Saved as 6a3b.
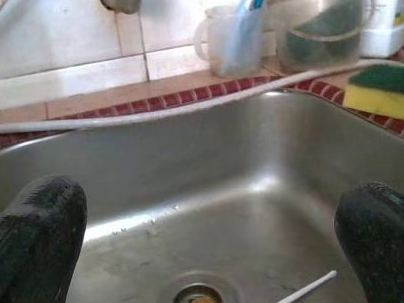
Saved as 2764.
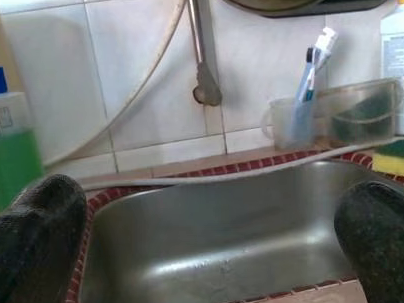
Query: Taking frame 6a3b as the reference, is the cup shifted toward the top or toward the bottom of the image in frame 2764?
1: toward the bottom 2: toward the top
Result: 1
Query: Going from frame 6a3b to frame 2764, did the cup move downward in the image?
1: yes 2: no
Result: 1
